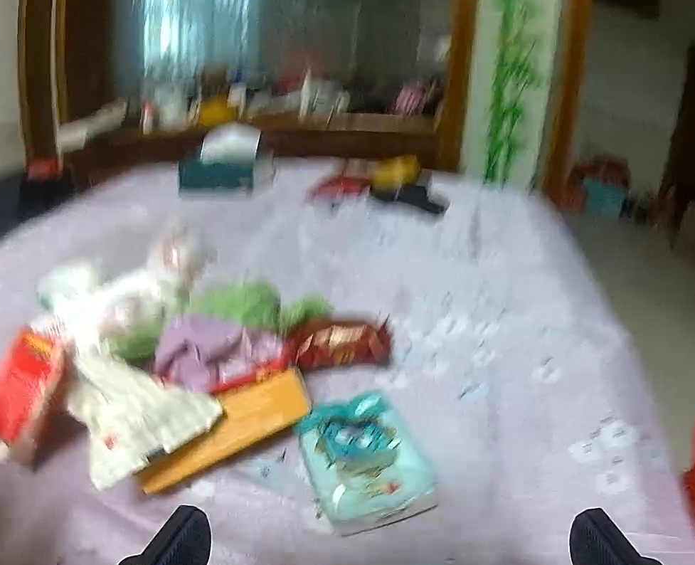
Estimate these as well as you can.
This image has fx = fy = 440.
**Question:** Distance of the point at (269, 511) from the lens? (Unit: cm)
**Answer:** 18.5

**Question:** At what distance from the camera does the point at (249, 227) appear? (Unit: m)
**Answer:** 0.541

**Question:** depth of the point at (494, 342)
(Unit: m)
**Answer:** 0.315

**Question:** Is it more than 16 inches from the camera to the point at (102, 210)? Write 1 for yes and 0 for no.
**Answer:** 1

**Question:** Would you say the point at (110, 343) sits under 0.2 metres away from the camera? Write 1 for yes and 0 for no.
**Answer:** 0

